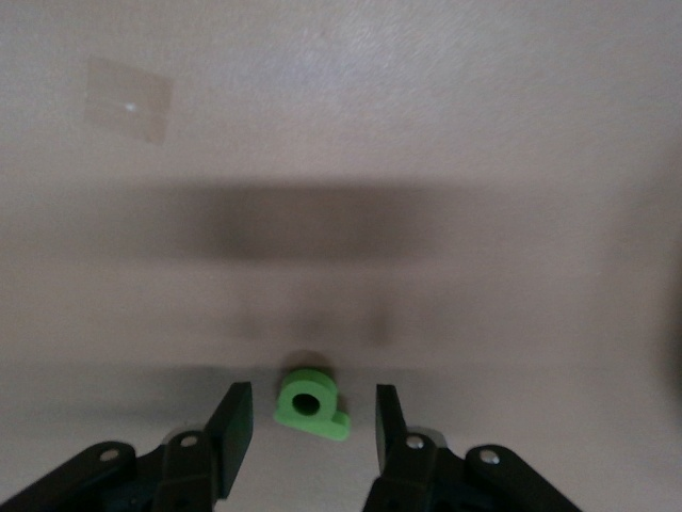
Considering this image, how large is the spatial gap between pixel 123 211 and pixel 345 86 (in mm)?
96

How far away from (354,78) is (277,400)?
13.2 centimetres

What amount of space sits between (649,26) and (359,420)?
18.1 centimetres

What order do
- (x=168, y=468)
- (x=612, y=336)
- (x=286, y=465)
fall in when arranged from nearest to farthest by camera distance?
(x=168, y=468) < (x=612, y=336) < (x=286, y=465)

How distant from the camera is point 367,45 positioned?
140 millimetres

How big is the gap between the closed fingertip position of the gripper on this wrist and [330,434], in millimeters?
18

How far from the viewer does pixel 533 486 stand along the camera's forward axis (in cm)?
9.6

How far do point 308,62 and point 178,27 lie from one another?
0.150 ft

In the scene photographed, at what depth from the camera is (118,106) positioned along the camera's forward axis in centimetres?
14.7

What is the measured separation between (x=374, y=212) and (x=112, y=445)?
0.11 metres

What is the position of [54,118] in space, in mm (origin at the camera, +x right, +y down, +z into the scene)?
(-105, -51, 149)

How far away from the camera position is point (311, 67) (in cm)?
14.2

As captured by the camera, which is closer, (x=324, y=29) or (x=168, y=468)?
(x=168, y=468)

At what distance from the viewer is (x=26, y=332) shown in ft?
0.56

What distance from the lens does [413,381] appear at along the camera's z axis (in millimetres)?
173

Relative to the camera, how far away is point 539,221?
15.4 cm

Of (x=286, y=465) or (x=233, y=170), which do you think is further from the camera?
(x=286, y=465)

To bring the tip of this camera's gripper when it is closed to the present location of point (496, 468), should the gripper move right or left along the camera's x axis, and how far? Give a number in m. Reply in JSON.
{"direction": "right", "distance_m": 0.049}

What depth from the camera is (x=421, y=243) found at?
15.7cm

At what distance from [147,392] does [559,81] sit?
203mm

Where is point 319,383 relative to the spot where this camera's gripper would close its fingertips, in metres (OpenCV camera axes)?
(0.001, -0.010, 0.001)

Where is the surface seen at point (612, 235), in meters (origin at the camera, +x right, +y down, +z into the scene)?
(0.101, -0.008, 0.154)

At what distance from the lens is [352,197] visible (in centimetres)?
15.4

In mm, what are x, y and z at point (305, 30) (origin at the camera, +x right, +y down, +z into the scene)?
(-13, -77, 139)

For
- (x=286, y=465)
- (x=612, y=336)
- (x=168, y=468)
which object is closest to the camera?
(x=168, y=468)

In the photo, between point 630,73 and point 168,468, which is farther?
point 630,73

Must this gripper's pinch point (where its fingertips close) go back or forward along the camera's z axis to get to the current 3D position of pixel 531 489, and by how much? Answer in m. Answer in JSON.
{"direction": "back", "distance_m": 0.069}
